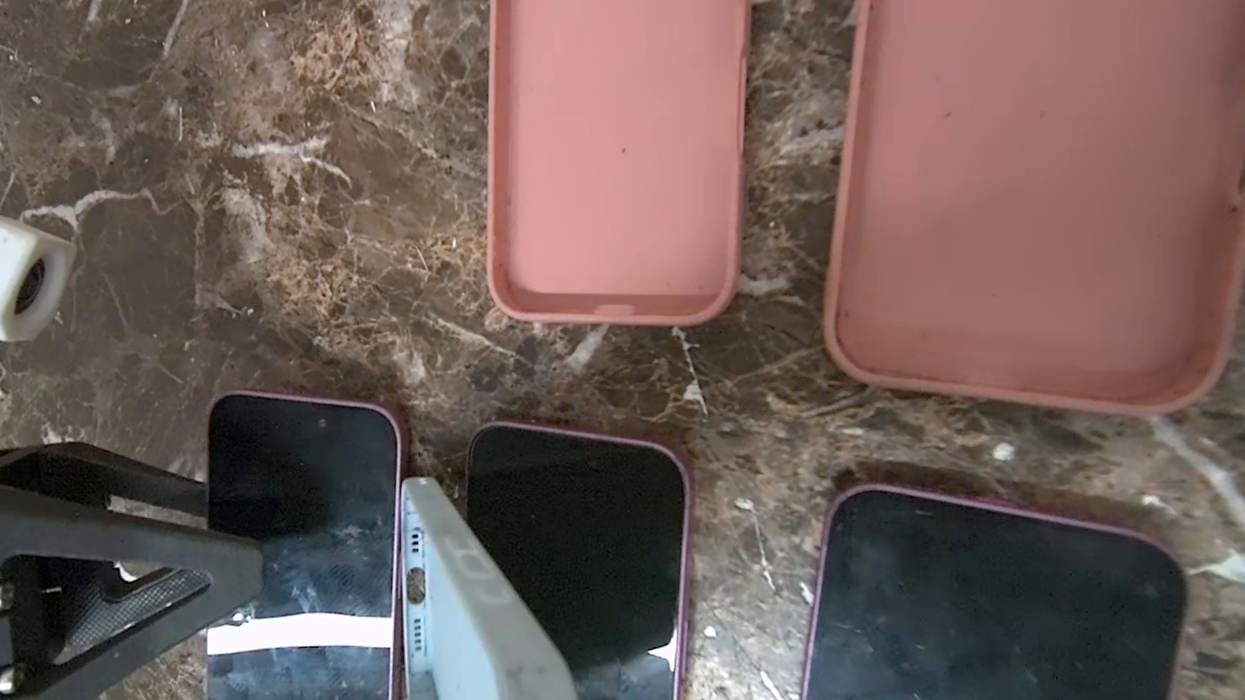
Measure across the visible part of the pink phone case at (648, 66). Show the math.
True size ≈ 7.4 cm
Edge pixels: (491, 64), (744, 68)
Apparent size = sqrt((744 - 491)^2 + (68 - 64)^2) = 253 px
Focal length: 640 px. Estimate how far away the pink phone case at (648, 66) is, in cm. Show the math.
Depth = focal length * true size / apparent size = 640 * 7.4 / 253 = 18.7 cm
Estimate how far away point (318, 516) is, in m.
0.23
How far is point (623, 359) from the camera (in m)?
0.19
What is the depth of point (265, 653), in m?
0.25
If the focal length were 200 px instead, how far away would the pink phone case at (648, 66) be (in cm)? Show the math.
Depth = focal length * true size / apparent size = 200 * 7.4 / 253 = 5.8 cm
